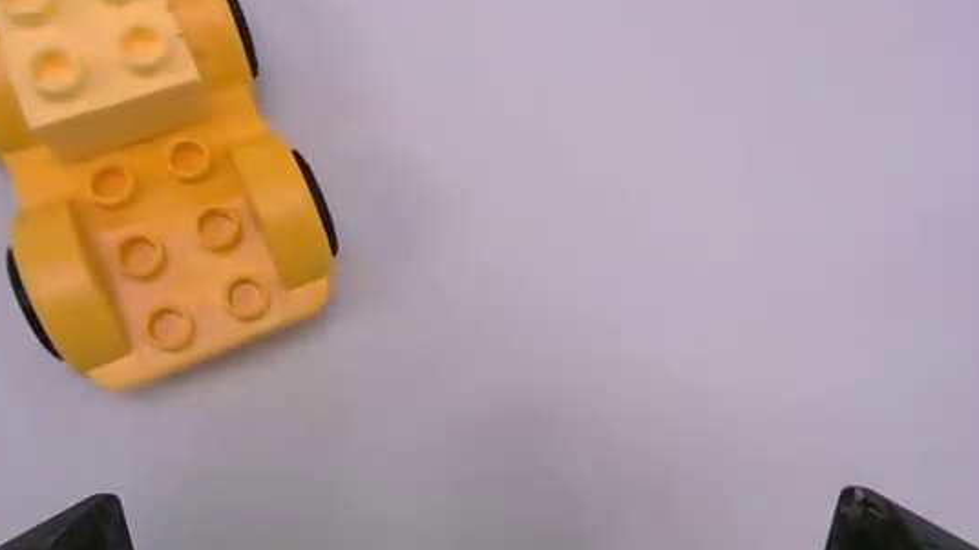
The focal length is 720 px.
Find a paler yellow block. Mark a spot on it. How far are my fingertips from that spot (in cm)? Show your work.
Where the fingertips would meet: at (482, 532), depth: about 9.5 cm
Paler yellow block: at (88, 35), depth: about 13.5 cm
Ahead = object depth - fingertip depth = 13.5 - 9.5 = 4.0 cm
Right of the fingertips: about -7.4 cm
Down from the fingertips: about -7.9 cm
Straight-line distance = sqrt(ahead^2 + right^2 + down^2) = sqrt(4.0^2 + (-7.4)^2 + (-7.9)^2) = 11.5 cm
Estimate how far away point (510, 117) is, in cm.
19.6
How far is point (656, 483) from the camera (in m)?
0.183
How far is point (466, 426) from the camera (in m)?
0.174
